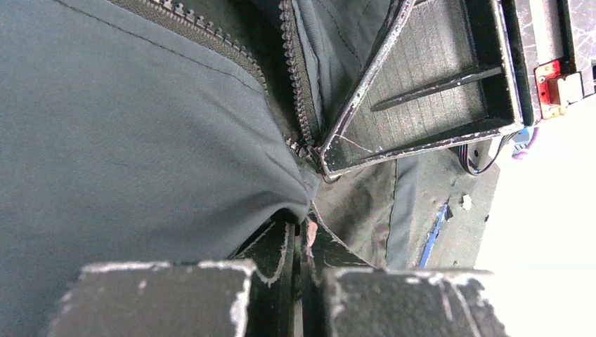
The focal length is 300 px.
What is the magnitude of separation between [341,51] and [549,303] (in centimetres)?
30.7

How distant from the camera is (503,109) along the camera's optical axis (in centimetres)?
11.6

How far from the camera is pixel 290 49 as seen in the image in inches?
5.98

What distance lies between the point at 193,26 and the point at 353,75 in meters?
0.090

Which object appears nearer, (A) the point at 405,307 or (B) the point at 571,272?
(A) the point at 405,307

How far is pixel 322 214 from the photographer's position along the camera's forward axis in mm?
161

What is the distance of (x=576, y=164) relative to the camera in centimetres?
37.3

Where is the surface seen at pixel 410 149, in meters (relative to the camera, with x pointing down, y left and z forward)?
(-0.009, -0.047, 0.133)

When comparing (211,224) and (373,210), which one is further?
(373,210)

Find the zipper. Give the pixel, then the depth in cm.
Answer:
(301, 92), 15.5 cm

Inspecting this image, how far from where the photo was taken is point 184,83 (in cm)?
13.1

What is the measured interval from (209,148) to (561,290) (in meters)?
0.366

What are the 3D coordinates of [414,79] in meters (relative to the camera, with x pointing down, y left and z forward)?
(-0.037, -0.046, 0.125)

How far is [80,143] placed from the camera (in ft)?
0.369

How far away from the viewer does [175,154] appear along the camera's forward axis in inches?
5.12

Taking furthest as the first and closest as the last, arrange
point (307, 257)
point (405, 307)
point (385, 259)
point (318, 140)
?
point (385, 259) → point (318, 140) → point (307, 257) → point (405, 307)

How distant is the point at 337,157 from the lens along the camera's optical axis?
143 millimetres

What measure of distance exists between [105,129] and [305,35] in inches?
4.06
